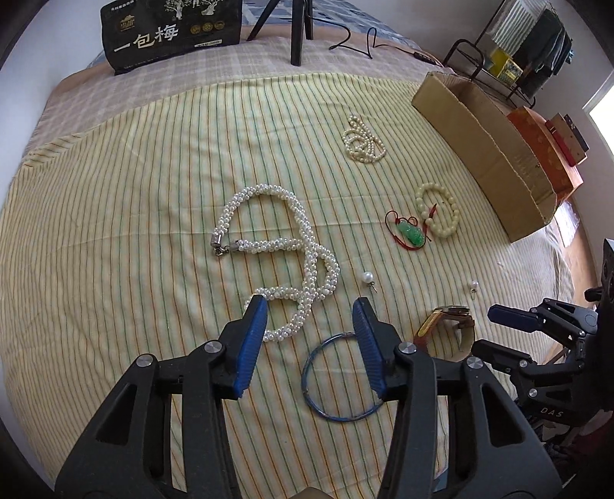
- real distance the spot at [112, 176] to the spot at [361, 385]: 27 cm.
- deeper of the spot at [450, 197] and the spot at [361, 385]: The spot at [450, 197].
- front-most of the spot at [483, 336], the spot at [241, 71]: The spot at [483, 336].
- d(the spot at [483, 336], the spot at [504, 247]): 13 cm.
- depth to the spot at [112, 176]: 16 cm.
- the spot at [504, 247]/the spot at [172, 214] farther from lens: The spot at [504, 247].
